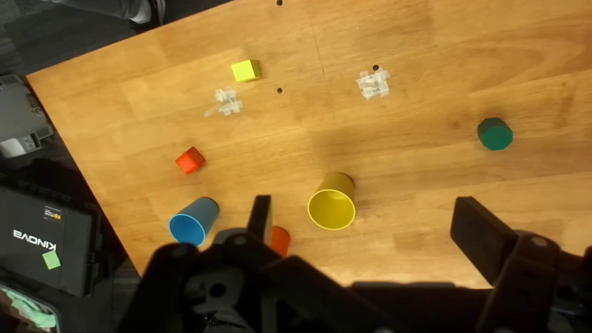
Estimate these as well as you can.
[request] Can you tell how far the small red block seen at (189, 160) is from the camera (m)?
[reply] About 0.641 meters from the camera.
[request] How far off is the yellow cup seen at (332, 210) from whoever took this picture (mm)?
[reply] Around 604 millimeters.
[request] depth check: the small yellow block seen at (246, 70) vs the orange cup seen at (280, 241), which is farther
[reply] The orange cup is further.
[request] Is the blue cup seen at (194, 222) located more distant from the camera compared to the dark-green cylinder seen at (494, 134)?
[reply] yes
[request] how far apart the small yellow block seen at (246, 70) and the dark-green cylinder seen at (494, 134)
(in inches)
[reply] Close to 14.9 inches.
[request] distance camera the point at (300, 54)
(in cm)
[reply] Somewhere near 53.5 centimeters.
